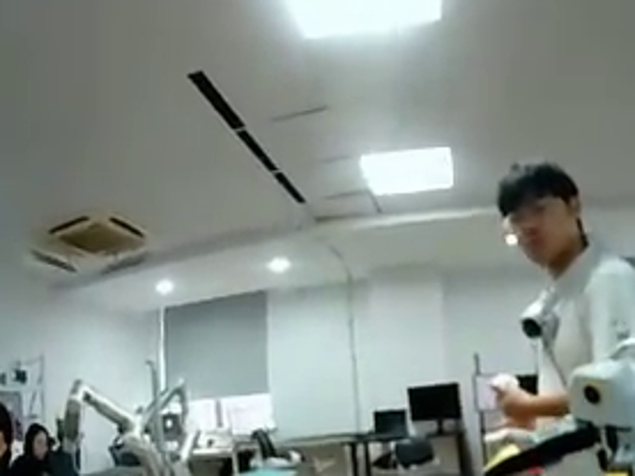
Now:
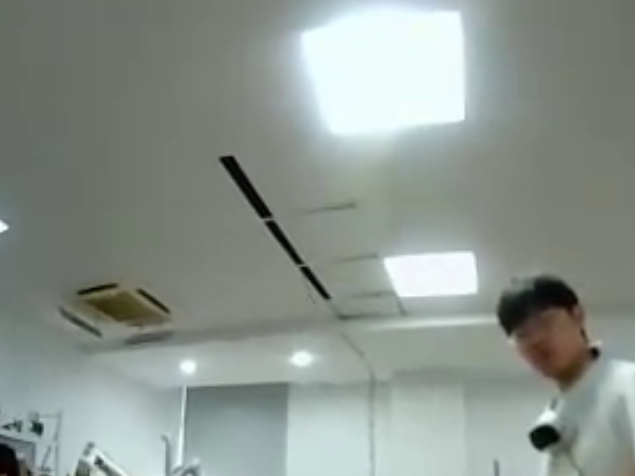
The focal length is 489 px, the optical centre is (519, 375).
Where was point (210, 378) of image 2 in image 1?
[188, 295]
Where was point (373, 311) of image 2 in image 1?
[349, 211]
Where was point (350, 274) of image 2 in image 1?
[324, 176]
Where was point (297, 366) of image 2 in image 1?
[274, 273]
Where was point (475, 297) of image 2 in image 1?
[452, 191]
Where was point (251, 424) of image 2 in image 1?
[231, 335]
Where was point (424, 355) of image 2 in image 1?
[401, 251]
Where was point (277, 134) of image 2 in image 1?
[246, 45]
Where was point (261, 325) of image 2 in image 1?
[236, 236]
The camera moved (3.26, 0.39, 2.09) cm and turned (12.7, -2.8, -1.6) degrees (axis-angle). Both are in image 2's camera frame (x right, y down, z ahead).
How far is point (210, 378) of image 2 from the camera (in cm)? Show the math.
Same point in image 1: (188, 295)
Lens distortion: too large to triangulate
Depth ≈ 493.6 cm
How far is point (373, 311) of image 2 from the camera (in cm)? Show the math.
Same point in image 1: (349, 211)
Lens distortion: too large to triangulate
Depth ≈ 383.3 cm
